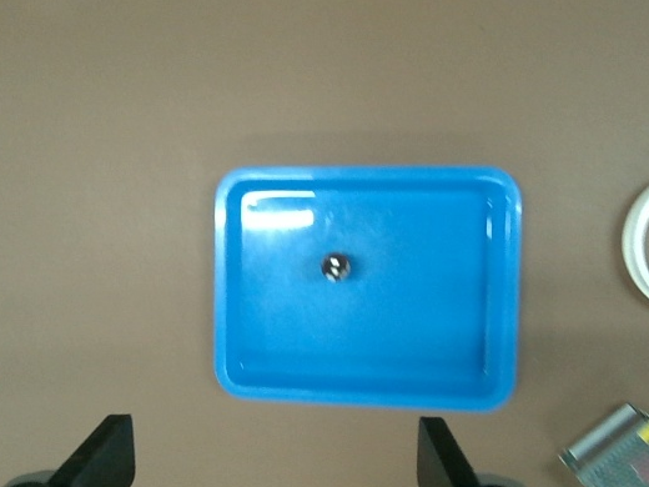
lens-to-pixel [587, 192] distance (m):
0.54
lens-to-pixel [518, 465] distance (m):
0.55
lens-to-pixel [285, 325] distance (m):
0.57
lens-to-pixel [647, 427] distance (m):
0.51
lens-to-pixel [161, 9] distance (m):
0.58
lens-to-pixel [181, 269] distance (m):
0.58
